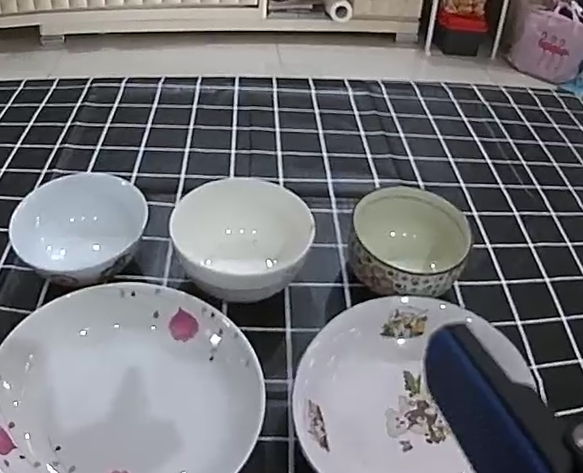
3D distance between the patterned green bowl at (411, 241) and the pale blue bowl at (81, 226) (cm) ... 28.5
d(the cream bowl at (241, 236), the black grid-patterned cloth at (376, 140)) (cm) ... 23.6
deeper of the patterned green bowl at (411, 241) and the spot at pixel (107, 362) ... patterned green bowl at (411, 241)
